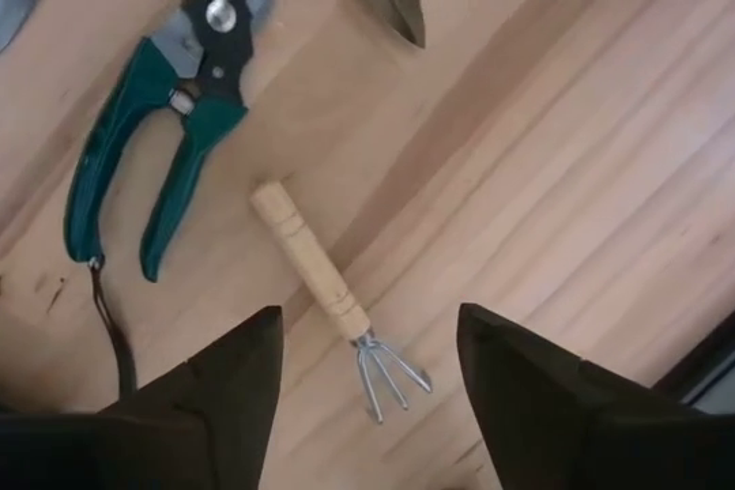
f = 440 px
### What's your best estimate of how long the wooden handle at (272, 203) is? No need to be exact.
9 centimetres

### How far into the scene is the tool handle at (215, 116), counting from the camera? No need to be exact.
19 centimetres

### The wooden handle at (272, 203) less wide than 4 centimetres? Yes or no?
yes

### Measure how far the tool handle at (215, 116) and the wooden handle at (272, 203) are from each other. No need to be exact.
5 centimetres

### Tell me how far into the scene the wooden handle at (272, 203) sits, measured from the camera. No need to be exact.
21 centimetres

